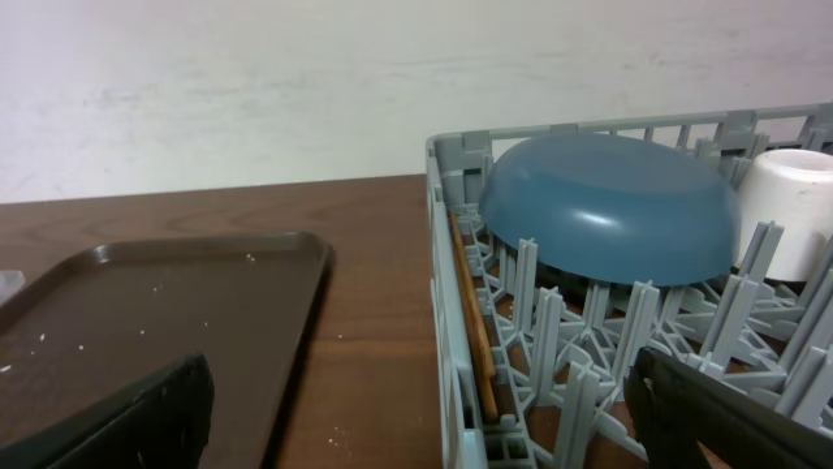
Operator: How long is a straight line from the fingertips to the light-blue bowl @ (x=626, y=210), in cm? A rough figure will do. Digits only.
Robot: 23
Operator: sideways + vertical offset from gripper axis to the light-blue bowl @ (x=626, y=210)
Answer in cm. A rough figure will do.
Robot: 14 to the right, 3 down
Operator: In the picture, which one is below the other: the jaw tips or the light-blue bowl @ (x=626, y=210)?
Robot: the jaw tips
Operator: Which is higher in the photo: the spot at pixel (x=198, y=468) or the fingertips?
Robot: the fingertips
